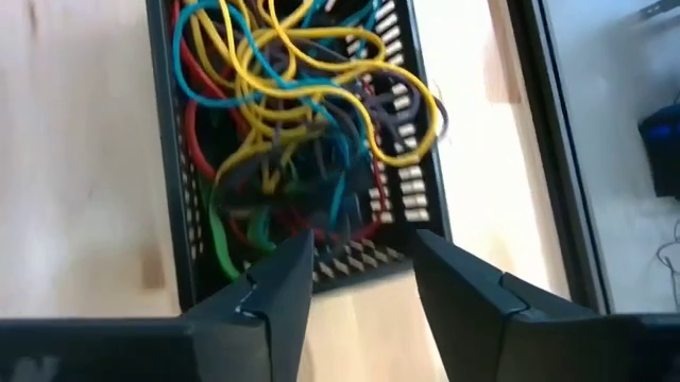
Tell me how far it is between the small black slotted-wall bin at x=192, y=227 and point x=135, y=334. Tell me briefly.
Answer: Roughly 8.9 centimetres in a straight line.
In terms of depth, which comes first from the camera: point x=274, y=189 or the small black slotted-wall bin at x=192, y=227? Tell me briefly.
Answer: Should be the small black slotted-wall bin at x=192, y=227.
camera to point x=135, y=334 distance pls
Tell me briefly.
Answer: 3.4 centimetres or so.
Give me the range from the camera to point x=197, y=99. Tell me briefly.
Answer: Maybe 12.9 centimetres.
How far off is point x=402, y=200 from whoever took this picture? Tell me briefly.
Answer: Close to 17.2 centimetres.
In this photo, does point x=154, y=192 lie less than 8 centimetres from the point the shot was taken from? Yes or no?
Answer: No.
